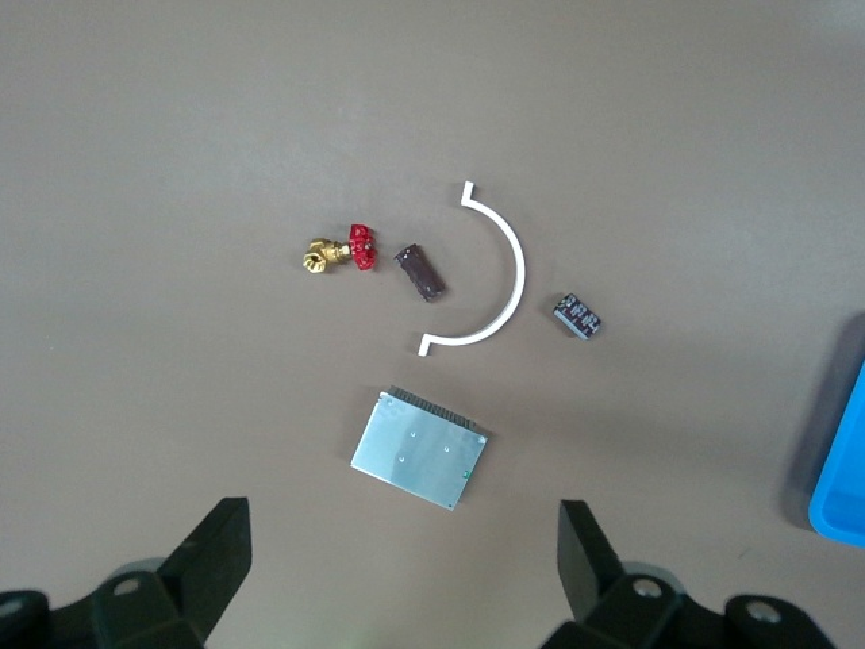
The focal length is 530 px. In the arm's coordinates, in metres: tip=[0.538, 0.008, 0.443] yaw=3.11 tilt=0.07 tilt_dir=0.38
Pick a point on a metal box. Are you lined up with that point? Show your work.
Metal box: at (421, 448)
Where the gripper would land: (454, 340)
Error right in the image: about -0.039 m
Error up in the image: about -0.120 m
Image right, in the arm's axes = (cos(yaw), sin(yaw)) = (cos(3.11), sin(3.11)) = (-1.000, 0.032)
Image up, in the arm's axes = (-sin(yaw), cos(yaw)) = (-0.032, -1.000)
Move = error right * image right + error up * image up = -0.039 * (-1.000, 0.032) + (-0.120) * (-0.032, -1.000) = (0.043, 0.119) m
Target = tip + move = (0.538, 0.008) + (0.043, 0.119) = (0.581, 0.127) m
Distance to move = sqrt(0.043^2 + 0.119^2) = 0.127 m
Lined up (within 0.02 m)? 0.127 >= 0.02, so no
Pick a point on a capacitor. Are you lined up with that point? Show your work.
Capacitor: at (421, 271)
Where the gripper would land: (454, 340)
Error right in the image: about -0.035 m
Error up in the image: about 0.079 m
Image right, in the arm's axes = (cos(yaw), sin(yaw)) = (cos(3.11), sin(3.11)) = (-1.000, 0.032)
Image up, in the arm's axes = (-sin(yaw), cos(yaw)) = (-0.032, -1.000)
Move = error right * image right + error up * image up = -0.035 * (-1.000, 0.032) + 0.079 * (-0.032, -1.000) = (0.032, -0.080) m
Target = tip + move = (0.538, 0.008) + (0.032, -0.080) = (0.570, -0.072) m
Distance to move = sqrt(0.032^2 + (-0.080)^2) = 0.086 m
Lined up (within 0.02 m)? 0.086 >= 0.02, so no
